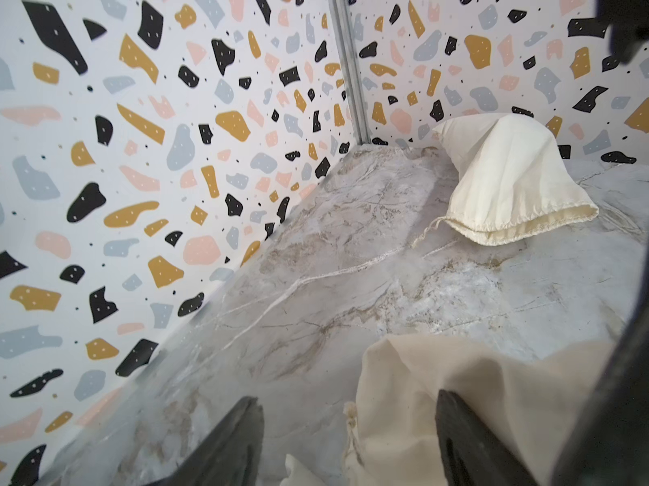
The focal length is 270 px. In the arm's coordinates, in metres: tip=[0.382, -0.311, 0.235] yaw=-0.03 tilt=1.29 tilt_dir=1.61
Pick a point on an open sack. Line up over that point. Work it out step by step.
Open sack: at (509, 185)
Going straight down, the gripper lands: below the picture
Error right in the picture ≈ 0.195 m
Error up in the picture ≈ 0.303 m
Picture right, in the arm's axes = (cos(yaw), sin(yaw)) = (cos(-0.03), sin(-0.03)) = (1.000, -0.030)
Picture up, in the arm's axes = (-sin(yaw), cos(yaw)) = (0.030, 1.000)
Move = error right · picture right + error up · picture up = 0.195 · (1.000, -0.030) + 0.303 · (0.030, 1.000) = (0.204, 0.297) m
Target = tip + move = (0.382, -0.311) + (0.204, 0.297) = (0.586, -0.014) m
Length of the move = √(0.204² + 0.297²) = 0.360 m
Lined up to begin with (within 0.02 m)? 0.360 ≥ 0.02, so no
